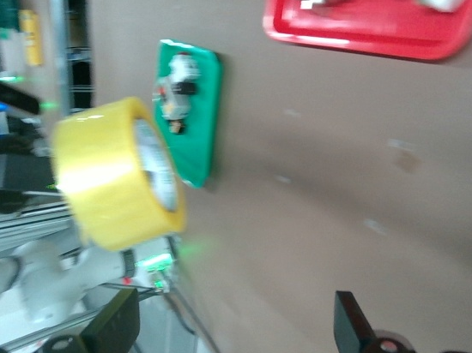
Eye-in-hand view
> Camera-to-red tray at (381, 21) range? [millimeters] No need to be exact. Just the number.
452
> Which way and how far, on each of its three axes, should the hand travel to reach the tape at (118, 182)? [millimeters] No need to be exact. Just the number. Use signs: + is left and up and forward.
[71, 53, 33]
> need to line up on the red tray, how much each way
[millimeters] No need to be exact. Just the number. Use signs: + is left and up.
[-177, 239]
